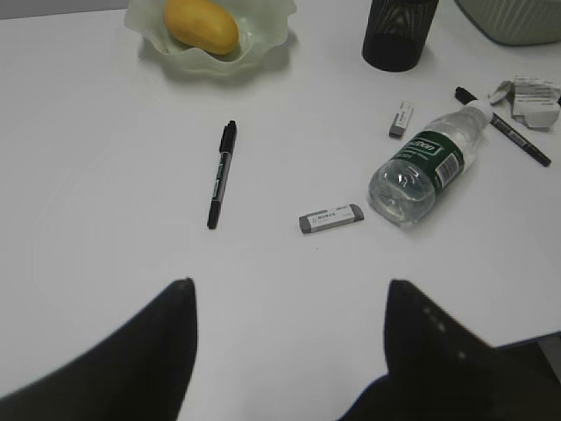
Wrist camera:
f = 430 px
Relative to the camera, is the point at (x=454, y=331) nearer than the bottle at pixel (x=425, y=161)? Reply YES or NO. YES.
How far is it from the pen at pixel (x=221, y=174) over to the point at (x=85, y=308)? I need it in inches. 6.8
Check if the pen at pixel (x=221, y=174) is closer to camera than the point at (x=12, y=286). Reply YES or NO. NO.
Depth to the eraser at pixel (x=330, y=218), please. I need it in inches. 16.2
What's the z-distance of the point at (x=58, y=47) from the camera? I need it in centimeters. 56.4
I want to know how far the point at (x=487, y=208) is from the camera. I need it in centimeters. 44.3
